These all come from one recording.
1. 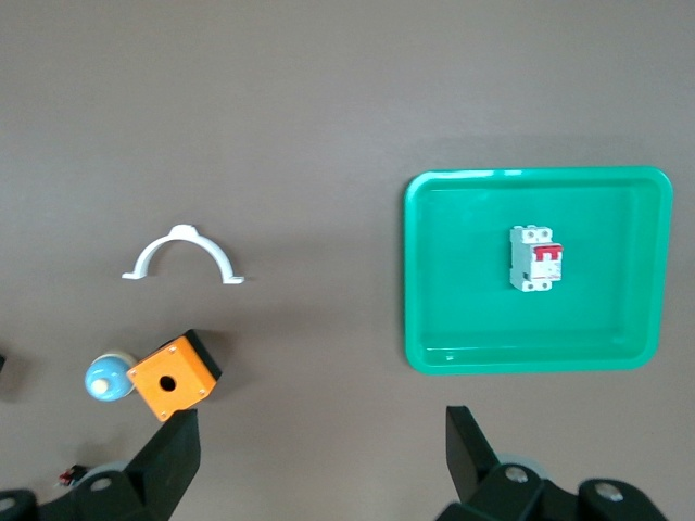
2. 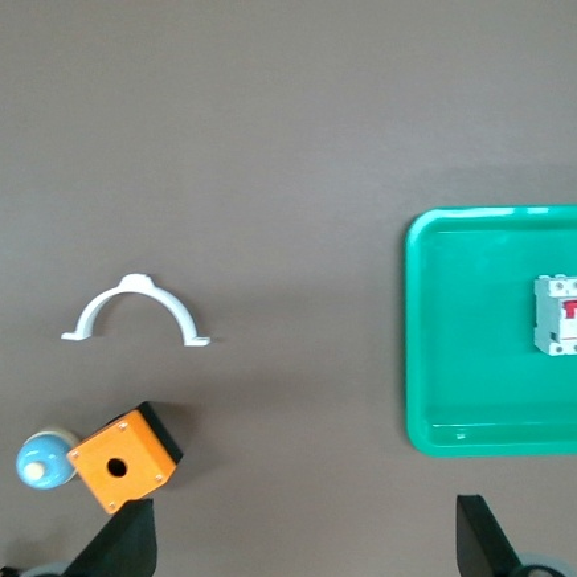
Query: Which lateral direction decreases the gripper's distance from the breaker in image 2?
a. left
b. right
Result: b
